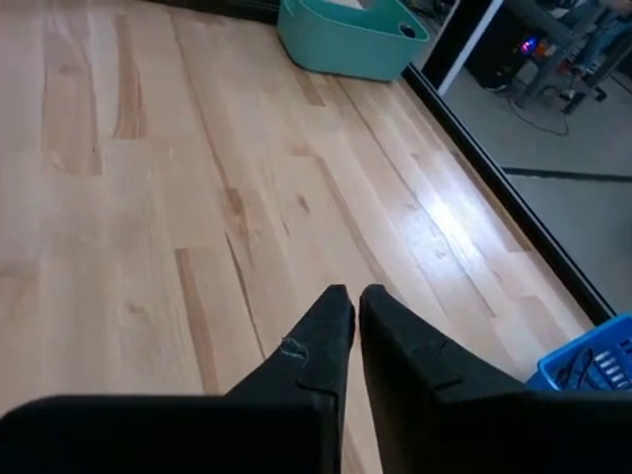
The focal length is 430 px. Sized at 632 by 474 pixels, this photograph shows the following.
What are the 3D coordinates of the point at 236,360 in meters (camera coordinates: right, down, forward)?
(-0.054, 0.083, 0.290)

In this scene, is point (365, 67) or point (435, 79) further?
point (435, 79)

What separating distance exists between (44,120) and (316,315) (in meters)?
0.384

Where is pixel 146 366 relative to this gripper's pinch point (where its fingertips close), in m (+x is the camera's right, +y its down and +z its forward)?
(-0.116, 0.063, 0.158)

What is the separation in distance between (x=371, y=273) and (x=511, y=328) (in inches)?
5.65

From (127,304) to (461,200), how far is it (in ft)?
1.258

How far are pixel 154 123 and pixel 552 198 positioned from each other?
2.505 meters

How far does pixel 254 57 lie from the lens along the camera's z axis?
563mm

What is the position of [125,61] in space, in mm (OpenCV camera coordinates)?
(-206, -190, 462)

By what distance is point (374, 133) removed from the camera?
1.776 feet

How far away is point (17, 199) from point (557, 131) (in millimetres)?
3496

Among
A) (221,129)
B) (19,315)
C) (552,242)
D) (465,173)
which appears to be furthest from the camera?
(465,173)

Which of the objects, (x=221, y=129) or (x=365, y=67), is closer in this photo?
(x=221, y=129)

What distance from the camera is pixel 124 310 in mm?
285

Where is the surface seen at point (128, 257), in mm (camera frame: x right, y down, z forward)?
(-136, 15, 311)

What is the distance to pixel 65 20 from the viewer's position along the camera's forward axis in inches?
18.55

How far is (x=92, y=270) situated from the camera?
295 mm

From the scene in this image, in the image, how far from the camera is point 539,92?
11.056ft

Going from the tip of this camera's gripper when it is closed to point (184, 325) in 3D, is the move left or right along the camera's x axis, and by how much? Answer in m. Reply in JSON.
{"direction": "left", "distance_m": 0.100}

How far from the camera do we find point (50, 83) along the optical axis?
399 mm

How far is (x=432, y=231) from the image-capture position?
45.3 cm

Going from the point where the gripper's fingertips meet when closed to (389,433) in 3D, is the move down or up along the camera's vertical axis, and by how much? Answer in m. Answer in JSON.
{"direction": "down", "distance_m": 0.020}

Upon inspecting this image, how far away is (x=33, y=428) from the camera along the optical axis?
3.4 centimetres

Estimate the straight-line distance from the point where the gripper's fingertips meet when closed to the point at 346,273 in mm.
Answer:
266

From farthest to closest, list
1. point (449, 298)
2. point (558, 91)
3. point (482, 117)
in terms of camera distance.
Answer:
point (558, 91) > point (482, 117) > point (449, 298)

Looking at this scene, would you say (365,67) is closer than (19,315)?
No

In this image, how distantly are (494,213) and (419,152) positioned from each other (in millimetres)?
121
